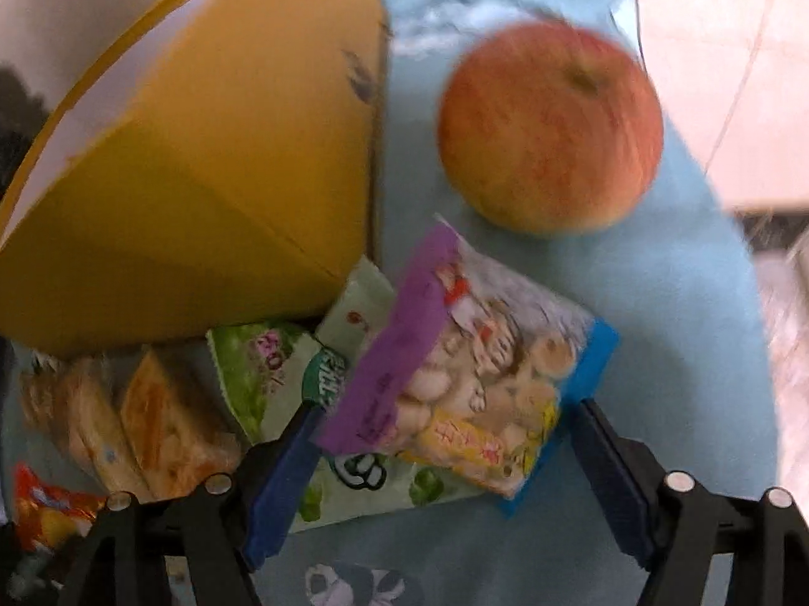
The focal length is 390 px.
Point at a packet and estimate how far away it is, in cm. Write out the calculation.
Location: (473, 369)
Edges: (429, 464), (528, 278)
Apparent size = sqrt((528 - 429)^2 + (464 - 278)^2) = 211 px
Actual size: about 5.8 cm
Distance from the camera = focal length * actual size / apparent size = 390 * 5.8 / 211 = 10.7 cm
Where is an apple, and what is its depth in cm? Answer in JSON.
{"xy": [549, 124], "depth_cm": 8.9}
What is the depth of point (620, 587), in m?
0.092
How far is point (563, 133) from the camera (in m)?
0.090
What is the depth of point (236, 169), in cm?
7.3
